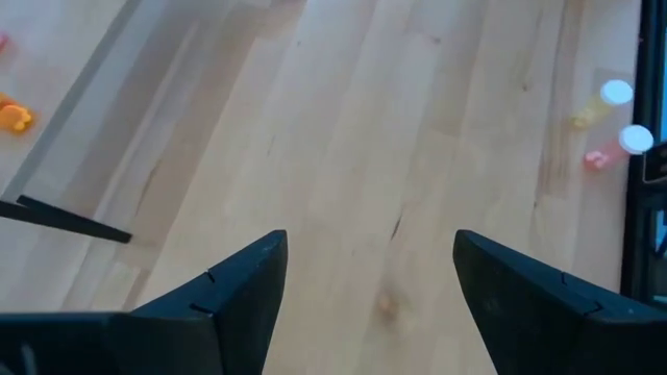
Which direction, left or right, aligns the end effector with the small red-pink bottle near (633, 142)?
Right.
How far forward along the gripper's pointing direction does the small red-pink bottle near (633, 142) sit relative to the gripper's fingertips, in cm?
22cm.
